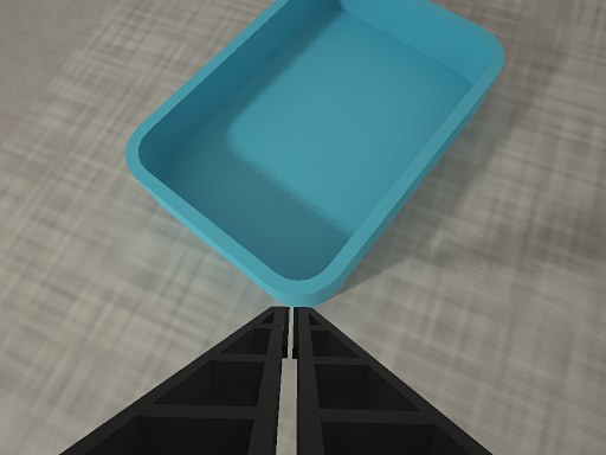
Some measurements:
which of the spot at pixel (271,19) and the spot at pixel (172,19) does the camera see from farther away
the spot at pixel (172,19)

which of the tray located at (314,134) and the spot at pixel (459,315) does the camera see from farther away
the tray located at (314,134)

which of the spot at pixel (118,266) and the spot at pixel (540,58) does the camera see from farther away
the spot at pixel (540,58)

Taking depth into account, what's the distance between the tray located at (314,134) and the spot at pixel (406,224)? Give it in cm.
6.7 cm

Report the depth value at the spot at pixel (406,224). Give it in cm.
19.3 cm

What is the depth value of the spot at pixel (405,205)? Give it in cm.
19.7 cm

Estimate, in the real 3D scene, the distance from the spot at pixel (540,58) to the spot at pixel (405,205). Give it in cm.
12.2 cm

